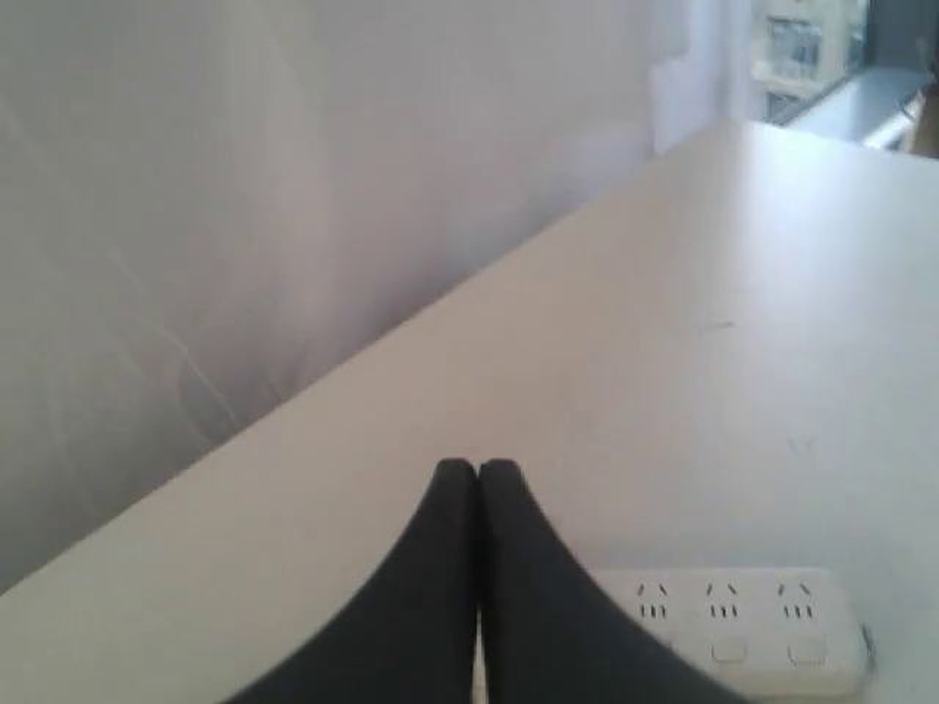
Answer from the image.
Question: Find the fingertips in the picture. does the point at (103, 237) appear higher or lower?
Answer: higher

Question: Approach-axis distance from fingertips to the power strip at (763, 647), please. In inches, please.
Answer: 8.8in

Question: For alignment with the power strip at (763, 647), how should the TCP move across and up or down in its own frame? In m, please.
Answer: right 0.168m, down 0.250m

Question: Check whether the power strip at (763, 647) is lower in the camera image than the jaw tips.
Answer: yes

